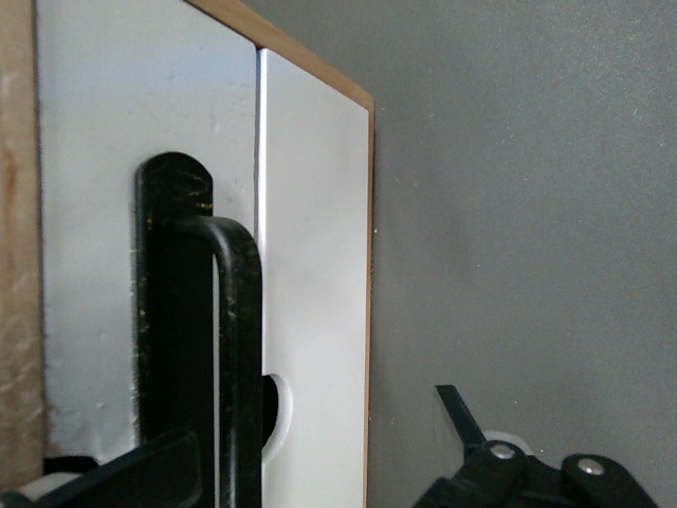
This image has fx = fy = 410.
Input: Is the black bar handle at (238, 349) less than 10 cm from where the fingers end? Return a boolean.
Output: True
